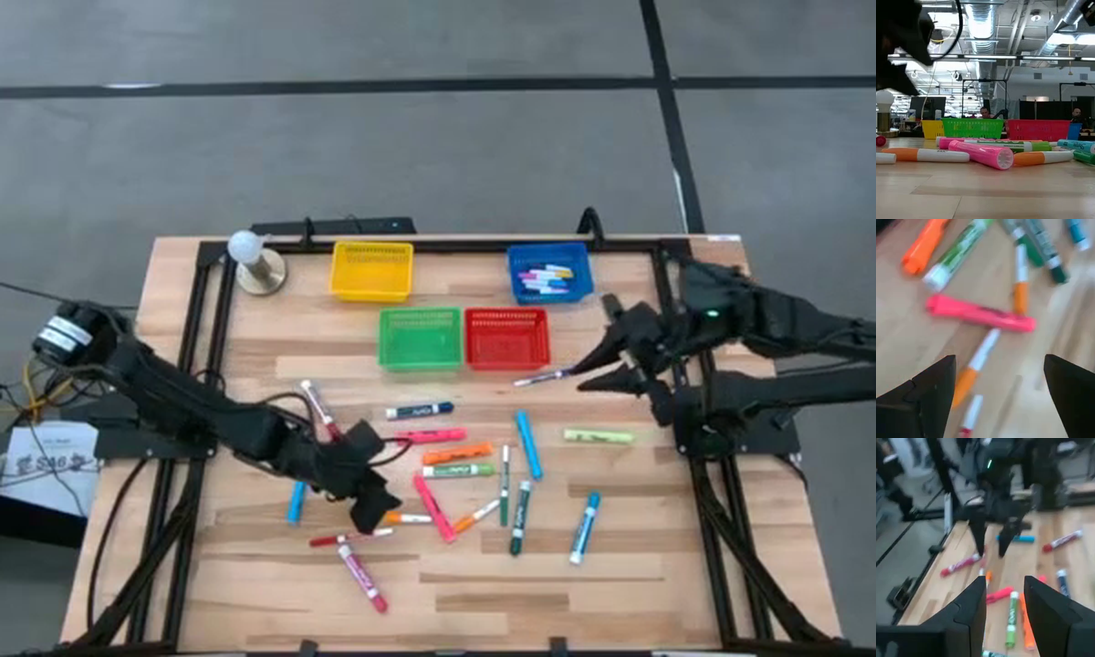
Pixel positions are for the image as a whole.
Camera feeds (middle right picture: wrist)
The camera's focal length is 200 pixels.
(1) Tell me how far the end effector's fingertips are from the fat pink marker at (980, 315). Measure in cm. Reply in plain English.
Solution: Distance from the claw tips to the fat pink marker at (980, 315) is estimated at 8.6 cm.
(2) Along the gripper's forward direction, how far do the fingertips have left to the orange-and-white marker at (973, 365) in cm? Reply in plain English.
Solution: In the pointing direction, the distance still to close between the jaws and the orange-and-white marker at (973, 365) is 6.4 cm.
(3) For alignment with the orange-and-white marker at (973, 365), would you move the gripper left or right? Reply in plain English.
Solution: To line up with the orange-and-white marker at (973, 365), the gripper must shift left.
